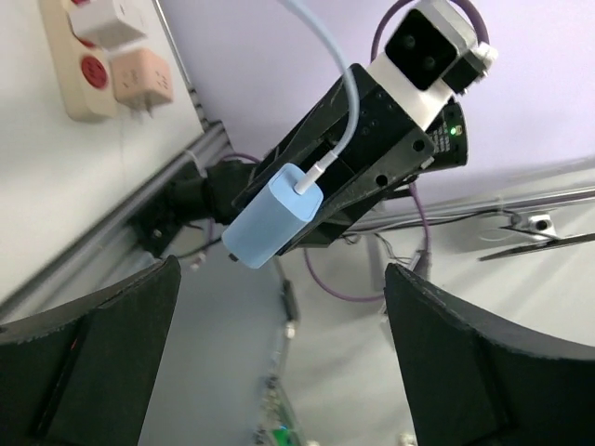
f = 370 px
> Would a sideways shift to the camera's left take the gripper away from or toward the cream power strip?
toward
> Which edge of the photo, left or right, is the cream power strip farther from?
right
